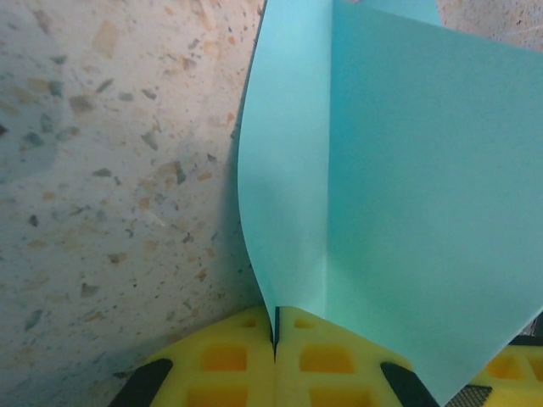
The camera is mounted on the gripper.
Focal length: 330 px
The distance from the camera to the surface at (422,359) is 3.7 in.
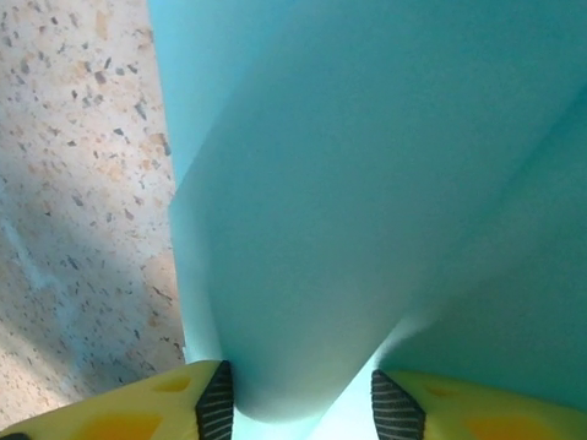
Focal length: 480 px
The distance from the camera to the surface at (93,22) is 3.7 in.
